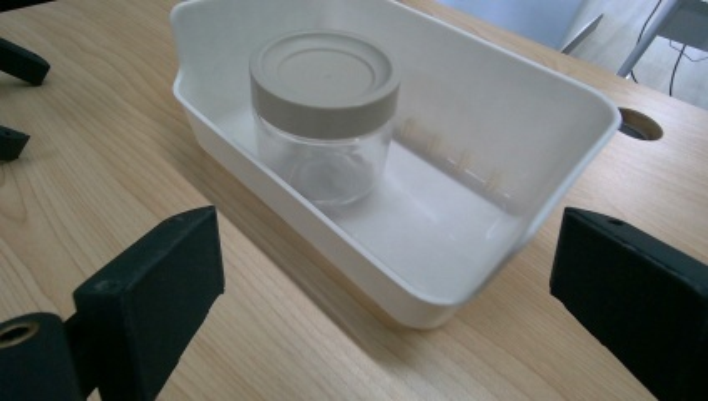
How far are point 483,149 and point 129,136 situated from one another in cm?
25.9

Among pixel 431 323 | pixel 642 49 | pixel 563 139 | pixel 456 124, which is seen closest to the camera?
pixel 431 323

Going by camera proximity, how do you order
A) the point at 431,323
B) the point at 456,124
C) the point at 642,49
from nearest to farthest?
the point at 431,323 < the point at 456,124 < the point at 642,49

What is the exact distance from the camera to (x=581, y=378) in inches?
7.22

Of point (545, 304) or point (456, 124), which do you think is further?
point (456, 124)

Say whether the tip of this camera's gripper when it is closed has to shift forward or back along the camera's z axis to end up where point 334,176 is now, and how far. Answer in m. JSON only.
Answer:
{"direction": "forward", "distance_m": 0.087}

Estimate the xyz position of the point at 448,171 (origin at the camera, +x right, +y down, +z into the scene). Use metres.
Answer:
(0.070, -0.021, 0.266)

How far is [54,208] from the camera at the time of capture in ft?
0.739

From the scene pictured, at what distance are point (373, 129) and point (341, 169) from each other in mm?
29

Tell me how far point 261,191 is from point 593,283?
17.6 centimetres

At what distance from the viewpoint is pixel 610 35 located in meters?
1.929

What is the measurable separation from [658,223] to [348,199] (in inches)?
8.85

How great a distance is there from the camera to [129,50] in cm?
35.0

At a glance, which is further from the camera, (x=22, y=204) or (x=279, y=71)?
(x=22, y=204)

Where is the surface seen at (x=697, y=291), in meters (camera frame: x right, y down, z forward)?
(0.057, 0.015, 0.060)

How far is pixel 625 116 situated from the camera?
14.05 inches

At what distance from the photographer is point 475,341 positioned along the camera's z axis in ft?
0.628

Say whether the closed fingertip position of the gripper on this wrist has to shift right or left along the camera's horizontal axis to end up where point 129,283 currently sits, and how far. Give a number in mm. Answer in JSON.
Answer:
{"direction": "left", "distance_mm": 46}

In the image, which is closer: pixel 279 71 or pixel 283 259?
pixel 279 71

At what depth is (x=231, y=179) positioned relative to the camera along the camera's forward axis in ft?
0.826

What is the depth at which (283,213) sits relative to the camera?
21.3 centimetres

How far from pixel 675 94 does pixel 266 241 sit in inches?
80.42

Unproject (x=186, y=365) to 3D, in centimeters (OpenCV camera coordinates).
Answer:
(-8.0, 7.9, 17.3)

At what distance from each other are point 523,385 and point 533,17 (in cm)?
174.2

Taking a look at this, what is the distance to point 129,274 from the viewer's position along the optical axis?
62mm

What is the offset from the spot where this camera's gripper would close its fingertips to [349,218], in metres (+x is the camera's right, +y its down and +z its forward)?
(-0.011, 0.005, 0.122)

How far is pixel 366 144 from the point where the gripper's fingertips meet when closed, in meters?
0.083
